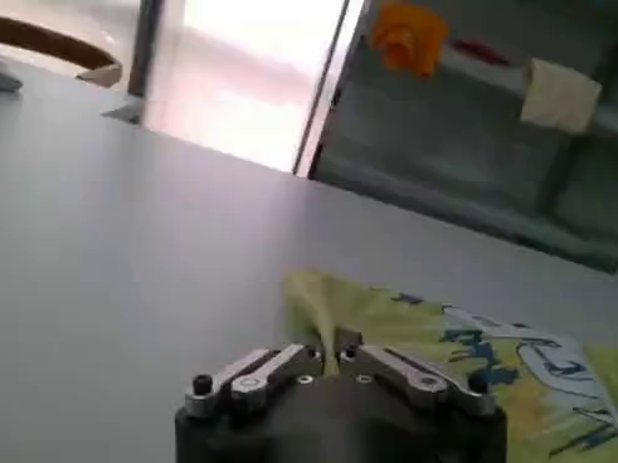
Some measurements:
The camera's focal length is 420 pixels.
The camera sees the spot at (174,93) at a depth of 1.662 m.
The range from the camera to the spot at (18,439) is 0.148 m.
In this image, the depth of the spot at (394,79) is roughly 1.432 m.
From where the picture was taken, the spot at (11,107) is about 0.490 m away.
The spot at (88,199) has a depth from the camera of 0.336 m.
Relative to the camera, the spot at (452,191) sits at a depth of 1.290 m.
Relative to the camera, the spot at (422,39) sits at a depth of 1.040 m.
